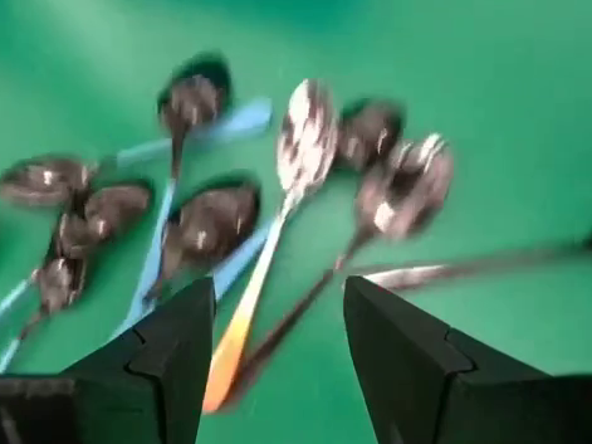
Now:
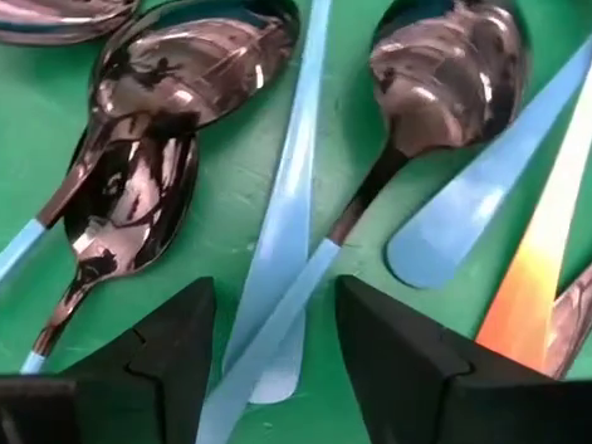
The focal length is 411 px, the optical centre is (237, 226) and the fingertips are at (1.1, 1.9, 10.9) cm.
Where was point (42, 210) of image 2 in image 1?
[31, 278]
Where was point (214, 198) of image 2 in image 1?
[112, 274]
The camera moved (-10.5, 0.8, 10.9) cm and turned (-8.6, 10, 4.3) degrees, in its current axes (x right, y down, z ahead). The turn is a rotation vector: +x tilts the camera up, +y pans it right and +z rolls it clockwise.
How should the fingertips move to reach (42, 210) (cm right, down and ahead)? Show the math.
Match in image 1: (31, 278)
Lens distortion: small
With the camera's turn undone = (31, 278) rotated by (8.6, -10, -4.3) degrees = (-63, 238)
Shift in x = -63 - 42 = -105 px
Pixels from centre = -63 - 237 = -300 px
Depth = (focal length × move right - pixels from centre × move ahead) / shift = (411 × (-10.5) - (-300) × 10.9) / (-105) = (-4315.5 - (-3270)) / (-105) = -1045.5 / (-105) = 10.0 cm
Right of the camera = (x - centre x) × depth / focal length = (42 - 237) × 10.0 / 411 = -4.7 cm
Down from the camera = (y - centre y) × depth / focal length = (210 - 226) × 10.0 / 411 = -0.4 cm
From the fingertips = (right, down, depth) - fingertips = (-4.7, -0.4, 10.0) - (1.1, 1.9, 10.9) = (-5.8, -2.3, -0.9) cm
Is that point where the fingertips would close? no
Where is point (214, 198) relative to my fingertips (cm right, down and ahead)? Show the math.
Match in image 1: (112, 274)
Lens distortion: small
With the camera's turn undone = (112, 274) rotated by (8.6, -10, -4.3) degrees = (32, 226)
Shift in x = 32 - 214 = -182 px
Pixels from centre = 32 - 237 = -205 px
Depth = (focal length × move right - pixels from centre × move ahead) / shift = (411 × (-10.5) - (-205) × 10.9) / (-182) = (-4315.5 - (-2234.5)) / (-182) = -2081 / (-182) = 11.4 cm
Right of the camera = (x - centre x) × depth / focal length = (214 - 237) × 11.4 / 411 = -0.6 cm
Down from the camera = (y - centre y) × depth / focal length = (198 - 226) × 11.4 / 411 = -0.8 cm
From the fingertips = (right, down, depth) - fingertips = (-0.6, -0.8, 11.4) - (1.1, 1.9, 10.9) = (-1.7, -2.7, 0.5) cm
Is that point where the fingertips would close? no
